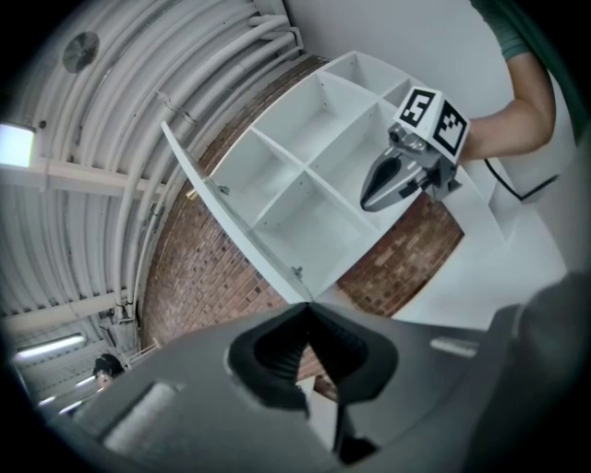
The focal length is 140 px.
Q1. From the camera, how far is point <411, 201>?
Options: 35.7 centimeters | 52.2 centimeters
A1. 35.7 centimeters

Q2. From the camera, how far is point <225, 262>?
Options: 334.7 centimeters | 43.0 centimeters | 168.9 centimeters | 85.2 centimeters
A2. 85.2 centimeters

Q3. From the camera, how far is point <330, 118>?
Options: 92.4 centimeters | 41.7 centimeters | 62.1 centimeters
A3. 62.1 centimeters

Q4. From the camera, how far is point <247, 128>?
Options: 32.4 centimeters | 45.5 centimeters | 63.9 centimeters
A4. 45.5 centimeters

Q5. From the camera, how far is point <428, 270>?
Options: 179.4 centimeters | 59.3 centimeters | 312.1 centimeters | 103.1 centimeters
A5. 59.3 centimeters

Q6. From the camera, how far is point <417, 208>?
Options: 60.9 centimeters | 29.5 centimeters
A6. 60.9 centimeters

